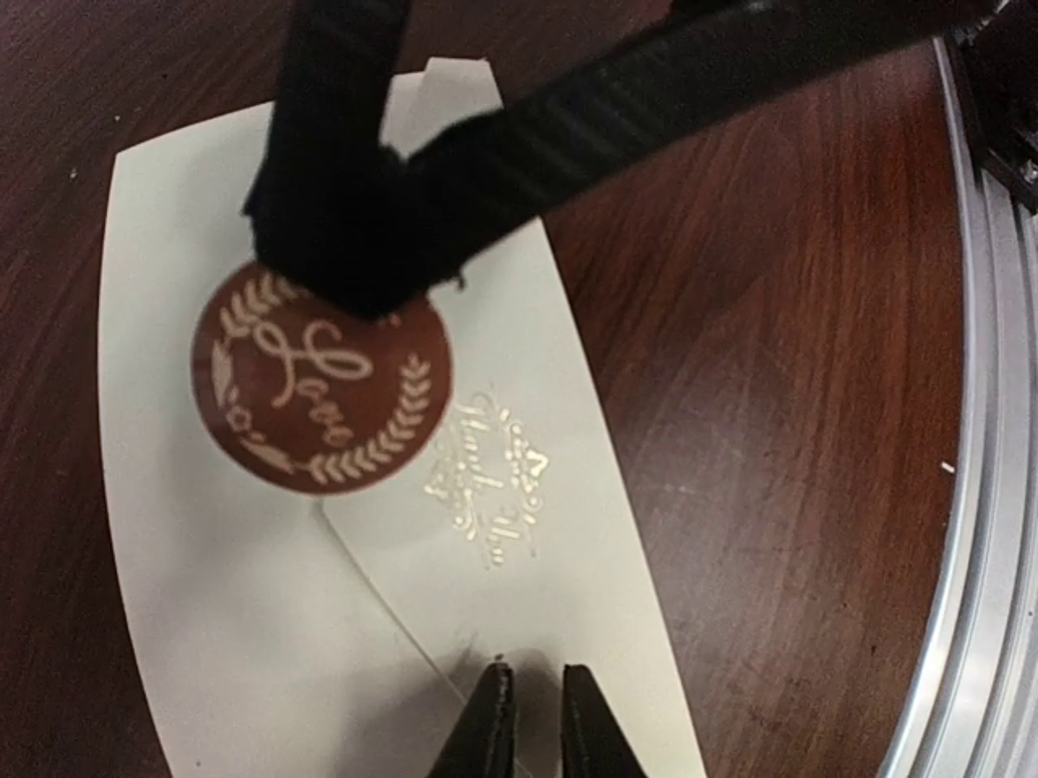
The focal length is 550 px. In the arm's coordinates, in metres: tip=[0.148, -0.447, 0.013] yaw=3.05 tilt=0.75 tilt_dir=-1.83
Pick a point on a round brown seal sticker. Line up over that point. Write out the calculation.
Round brown seal sticker: pixel (321, 397)
Where the gripper would land: (534, 683)
Error right in the picture ≈ -0.031 m
Error up in the picture ≈ 0.039 m
Picture right, in the arm's axes = (cos(yaw), sin(yaw)) = (cos(3.05), sin(3.05)) = (-0.996, 0.091)
Picture up, in the arm's axes = (-sin(yaw), cos(yaw)) = (-0.091, -0.996)
Move = error right × picture right + error up × picture up = -0.031 × (-0.996, 0.091) + 0.039 × (-0.091, -0.996) = (0.027, -0.042) m
Target = tip + move = (0.148, -0.447) + (0.027, -0.042) = (0.175, -0.489) m
Distance to move = √(0.027² + (-0.042)²) = 0.050 m
Lined up before moving (within 0.02 m)? 0.050 ≥ 0.02, so no
